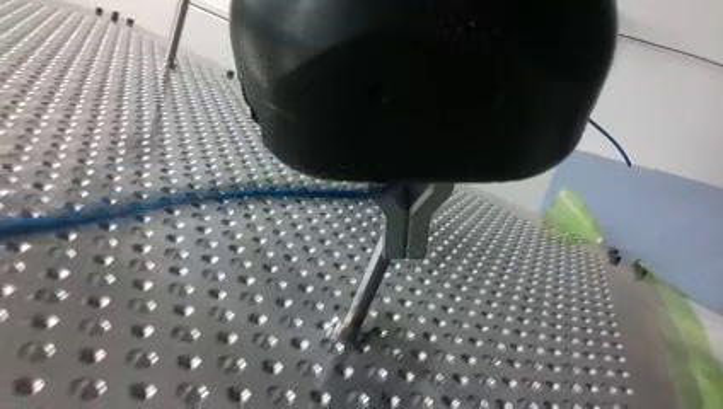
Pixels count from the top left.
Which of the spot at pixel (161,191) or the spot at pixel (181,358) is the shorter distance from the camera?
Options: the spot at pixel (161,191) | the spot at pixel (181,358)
the spot at pixel (181,358)
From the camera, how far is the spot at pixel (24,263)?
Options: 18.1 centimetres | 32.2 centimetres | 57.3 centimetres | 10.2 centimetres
18.1 centimetres
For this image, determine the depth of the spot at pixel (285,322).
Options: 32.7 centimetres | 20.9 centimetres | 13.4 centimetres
20.9 centimetres
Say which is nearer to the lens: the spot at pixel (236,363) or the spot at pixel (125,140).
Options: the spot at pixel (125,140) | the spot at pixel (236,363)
the spot at pixel (236,363)
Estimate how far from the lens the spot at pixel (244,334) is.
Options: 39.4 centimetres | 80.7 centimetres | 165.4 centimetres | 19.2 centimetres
19.2 centimetres
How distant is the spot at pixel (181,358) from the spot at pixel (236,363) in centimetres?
1.8 centimetres
